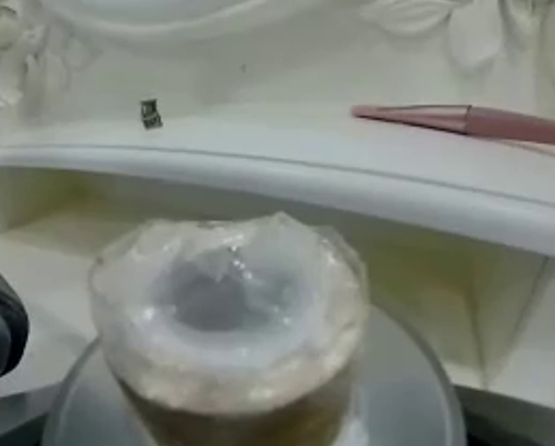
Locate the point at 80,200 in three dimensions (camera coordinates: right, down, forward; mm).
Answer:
(-194, -22, 288)

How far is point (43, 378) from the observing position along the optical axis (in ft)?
0.400

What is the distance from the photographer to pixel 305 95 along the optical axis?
0.193m

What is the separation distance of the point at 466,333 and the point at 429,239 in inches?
2.57

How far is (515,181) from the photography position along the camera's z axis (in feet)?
0.240

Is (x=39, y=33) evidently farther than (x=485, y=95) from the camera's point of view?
Yes

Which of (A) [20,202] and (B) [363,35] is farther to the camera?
(A) [20,202]

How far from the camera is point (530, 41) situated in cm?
13.0

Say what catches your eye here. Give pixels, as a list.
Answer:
- jar [234, 393]

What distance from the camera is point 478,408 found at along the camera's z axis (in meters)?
0.070

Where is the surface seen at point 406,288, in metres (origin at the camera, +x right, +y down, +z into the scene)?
(0.071, 0.036, 0.172)

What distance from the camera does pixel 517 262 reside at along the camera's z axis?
107mm

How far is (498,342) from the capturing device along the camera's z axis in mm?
112

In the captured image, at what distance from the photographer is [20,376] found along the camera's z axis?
0.391ft

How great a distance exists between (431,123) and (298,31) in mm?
104

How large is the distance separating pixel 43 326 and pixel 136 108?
0.571 feet

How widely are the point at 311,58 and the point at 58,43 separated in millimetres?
240

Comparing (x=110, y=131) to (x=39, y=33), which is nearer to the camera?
(x=110, y=131)
